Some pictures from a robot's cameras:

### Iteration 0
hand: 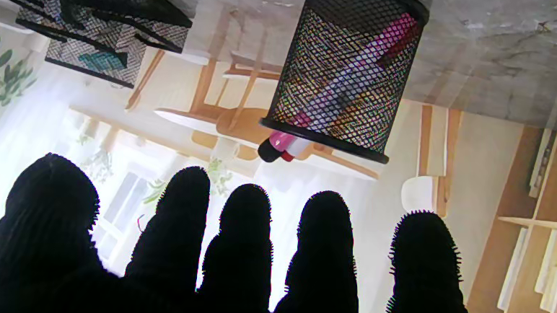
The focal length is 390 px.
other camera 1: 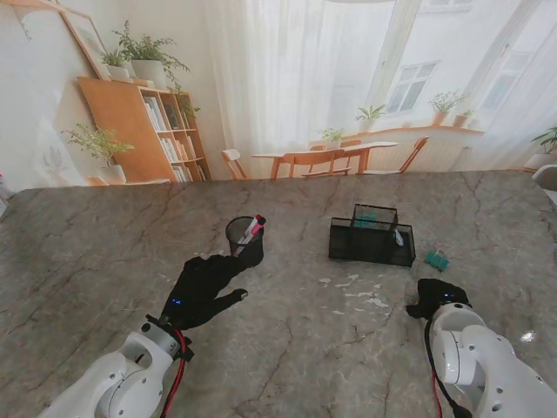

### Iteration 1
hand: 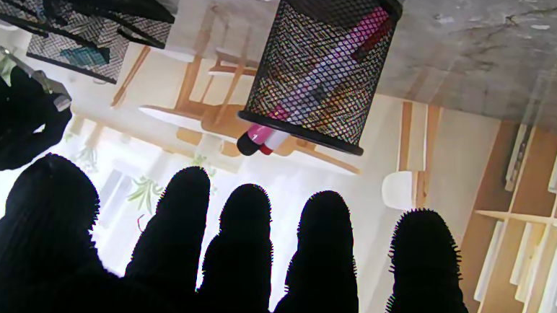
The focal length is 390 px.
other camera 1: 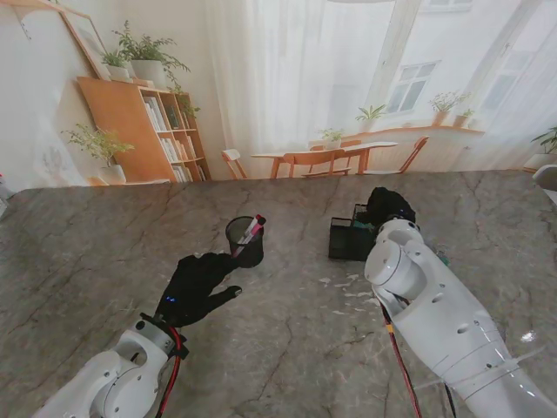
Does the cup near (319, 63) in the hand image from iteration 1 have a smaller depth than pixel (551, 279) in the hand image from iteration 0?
yes

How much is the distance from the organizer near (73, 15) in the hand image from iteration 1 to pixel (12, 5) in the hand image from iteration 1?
7.4 cm

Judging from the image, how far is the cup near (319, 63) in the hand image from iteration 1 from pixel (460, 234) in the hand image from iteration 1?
31.0 cm

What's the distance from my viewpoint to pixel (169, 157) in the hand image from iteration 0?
66.7 cm

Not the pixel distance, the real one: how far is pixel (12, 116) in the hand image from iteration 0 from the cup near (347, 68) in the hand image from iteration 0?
89.2 cm

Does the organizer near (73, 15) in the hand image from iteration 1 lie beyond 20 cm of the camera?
yes

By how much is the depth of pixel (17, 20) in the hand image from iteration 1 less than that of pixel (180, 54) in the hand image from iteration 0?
32.9 cm

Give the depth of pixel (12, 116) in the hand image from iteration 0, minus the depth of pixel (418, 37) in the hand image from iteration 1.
54.4 cm

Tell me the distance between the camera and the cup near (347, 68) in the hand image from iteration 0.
25.6 cm

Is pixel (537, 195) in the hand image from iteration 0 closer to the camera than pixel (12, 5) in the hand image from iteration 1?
no

